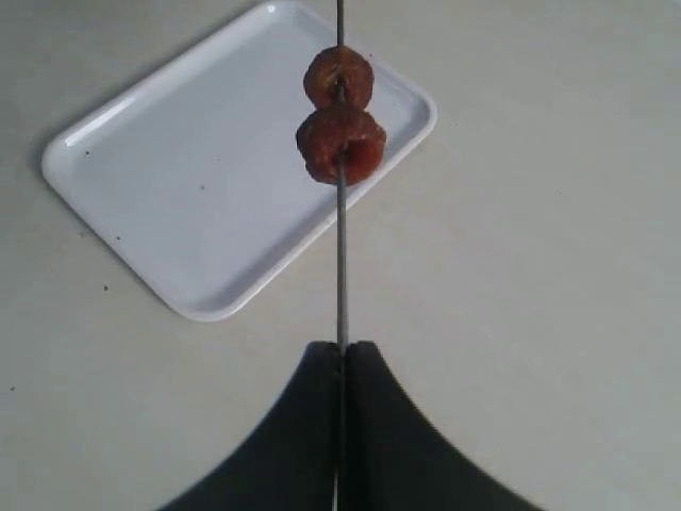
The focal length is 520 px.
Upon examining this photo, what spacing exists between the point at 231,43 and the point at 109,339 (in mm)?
263

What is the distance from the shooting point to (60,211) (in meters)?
0.373

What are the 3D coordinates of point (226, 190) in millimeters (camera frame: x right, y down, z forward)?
(-83, -33, 388)

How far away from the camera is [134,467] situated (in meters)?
0.304

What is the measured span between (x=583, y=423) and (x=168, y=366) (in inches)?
10.28

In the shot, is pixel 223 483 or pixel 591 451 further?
pixel 591 451

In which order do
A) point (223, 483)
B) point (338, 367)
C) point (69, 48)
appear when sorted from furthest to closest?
1. point (69, 48)
2. point (338, 367)
3. point (223, 483)

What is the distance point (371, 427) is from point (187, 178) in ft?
1.112

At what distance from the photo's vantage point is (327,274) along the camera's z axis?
1.193ft

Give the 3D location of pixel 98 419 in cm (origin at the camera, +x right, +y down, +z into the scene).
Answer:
(-14.2, 11.0, 31.4)

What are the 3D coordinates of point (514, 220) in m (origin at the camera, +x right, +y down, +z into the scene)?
(0.131, -0.011, 0.391)

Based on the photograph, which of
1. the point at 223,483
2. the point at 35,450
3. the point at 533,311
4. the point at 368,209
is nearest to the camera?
the point at 223,483

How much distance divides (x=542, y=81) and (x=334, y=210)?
0.743 ft

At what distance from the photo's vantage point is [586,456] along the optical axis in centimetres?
32.1

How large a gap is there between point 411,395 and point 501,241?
0.434 feet

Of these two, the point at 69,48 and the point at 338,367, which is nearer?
the point at 338,367

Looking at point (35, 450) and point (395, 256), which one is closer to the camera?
point (35, 450)

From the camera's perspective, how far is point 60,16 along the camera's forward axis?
455 mm

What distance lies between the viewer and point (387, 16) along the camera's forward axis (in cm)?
48.1

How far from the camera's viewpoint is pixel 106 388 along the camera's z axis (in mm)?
322

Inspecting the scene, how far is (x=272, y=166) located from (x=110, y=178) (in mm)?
118

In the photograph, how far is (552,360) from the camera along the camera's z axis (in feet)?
1.136

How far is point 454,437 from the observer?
12.65 inches
